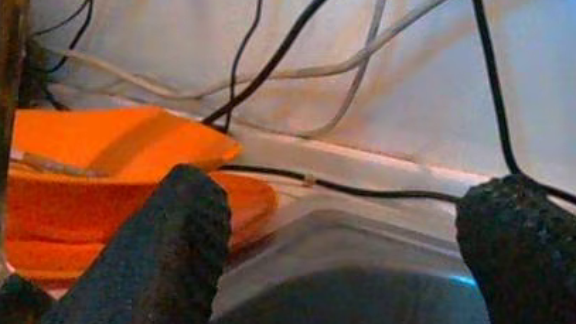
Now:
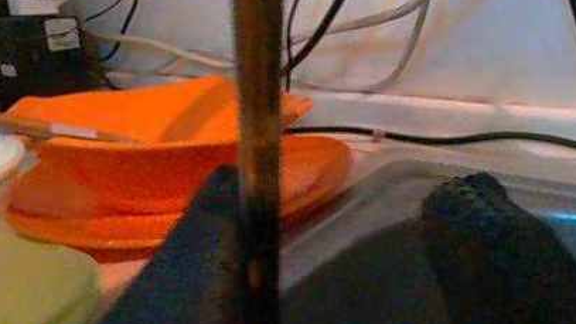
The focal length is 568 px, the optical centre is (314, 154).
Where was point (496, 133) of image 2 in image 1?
[419, 192]
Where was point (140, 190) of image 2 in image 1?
[59, 218]
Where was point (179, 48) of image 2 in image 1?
[125, 72]
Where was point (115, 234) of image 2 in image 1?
[26, 260]
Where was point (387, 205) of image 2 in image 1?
[304, 254]
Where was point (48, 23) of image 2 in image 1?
out of view
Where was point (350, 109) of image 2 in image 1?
[285, 152]
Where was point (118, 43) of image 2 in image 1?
[64, 57]
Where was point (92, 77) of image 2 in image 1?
[34, 88]
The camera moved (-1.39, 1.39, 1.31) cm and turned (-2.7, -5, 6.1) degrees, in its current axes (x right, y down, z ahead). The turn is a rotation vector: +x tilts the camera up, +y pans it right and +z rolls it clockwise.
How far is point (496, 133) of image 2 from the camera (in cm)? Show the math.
Same point in image 1: (419, 192)
Lens distortion: small
Without the rotation = (419, 192) rotated by (2.7, 5, -6.1) degrees = (473, 151)
Shift in x = 473 - 496 = -23 px
Pixels from centre = 473 - 314 = 159 px
Depth = (focal length × move right - pixels from centre × move ahead) / shift = (568 × (-1.39) - 159 × 1.31) / (-23) = (-789.52 - 208.29) / (-23) = -997.81 / (-23) = 43.4 cm
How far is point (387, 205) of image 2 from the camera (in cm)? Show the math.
Same point in image 1: (304, 254)
Lens distortion: small
Without the rotation = (304, 254) rotated by (2.7, 5, -6.1) degrees = (363, 225)
Shift in x = 363 - 387 = -24 px
Pixels from centre = 363 - 314 = 49 px
Depth = (focal length × move right - pixels from centre × move ahead) / shift = (568 × (-1.39) - 49 × 1.31) / (-24) = (-789.52 - 64.19) / (-24) = -853.71 / (-24) = 35.6 cm
